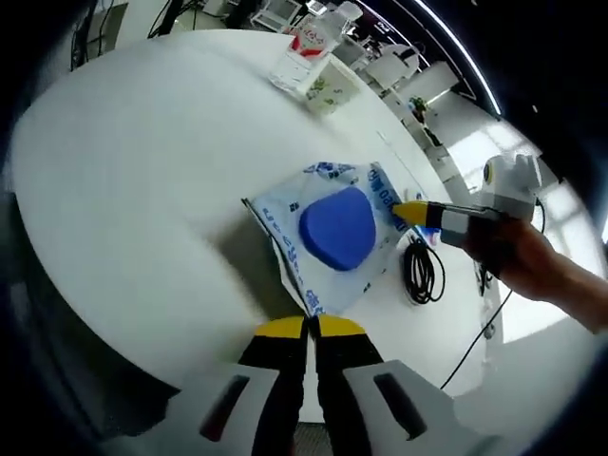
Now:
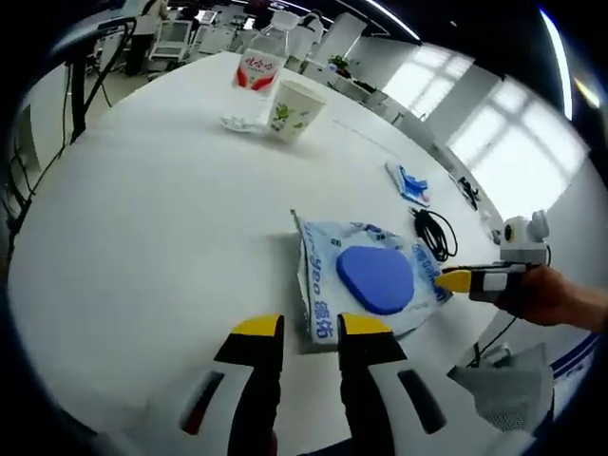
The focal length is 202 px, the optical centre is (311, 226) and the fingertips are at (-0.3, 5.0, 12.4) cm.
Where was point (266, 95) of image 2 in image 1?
[312, 67]
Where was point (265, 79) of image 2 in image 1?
[314, 50]
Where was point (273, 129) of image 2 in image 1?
[307, 97]
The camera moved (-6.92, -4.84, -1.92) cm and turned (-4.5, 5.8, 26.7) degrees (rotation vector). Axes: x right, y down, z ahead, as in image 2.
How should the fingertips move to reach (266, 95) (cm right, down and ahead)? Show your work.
Match in image 1: (312, 67)
Lens distortion: too large to triangulate
Depth ≈ 21.3 cm
Right of the camera ≈ -5.7 cm
Down from the camera ≈ -16.7 cm
Offset = (right, down, depth) - fingertips = (-5.7, -16.7, 21.3) - (-0.3, 5.0, 12.4) = (-5.4, -21.7, 8.9) cm
Would the fingertips close on that exact spot? no
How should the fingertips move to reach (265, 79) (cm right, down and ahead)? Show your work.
Match in image 1: (314, 50)
Lens distortion: too large to triangulate
Depth ≈ 18.8 cm
Right of the camera ≈ -5.4 cm
Down from the camera ≈ -17.5 cm
Offset = (right, down, depth) - fingertips = (-5.4, -17.5, 18.8) - (-0.3, 5.0, 12.4) = (-5.1, -22.5, 6.4) cm
Would the fingertips close on that exact spot? no
